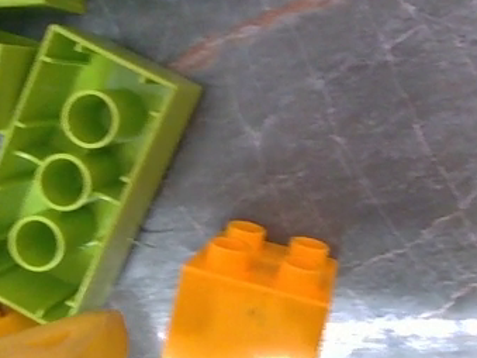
I need the orange-yellow brick at column 239, row 355 at the lime green brick at column 69, row 171. Do I move it left or right in the picture?
left
To land on the lime green brick at column 69, row 171, should the orange-yellow brick at column 239, row 355 move up or down on screen?
up
